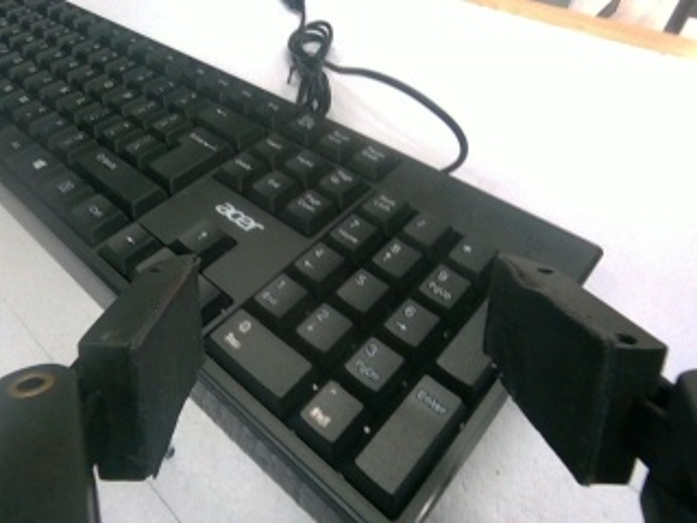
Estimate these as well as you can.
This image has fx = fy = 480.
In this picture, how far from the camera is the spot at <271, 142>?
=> It's 21 centimetres away.
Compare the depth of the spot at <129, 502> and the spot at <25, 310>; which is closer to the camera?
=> It's the spot at <129, 502>.
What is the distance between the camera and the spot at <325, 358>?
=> Maybe 14 centimetres.
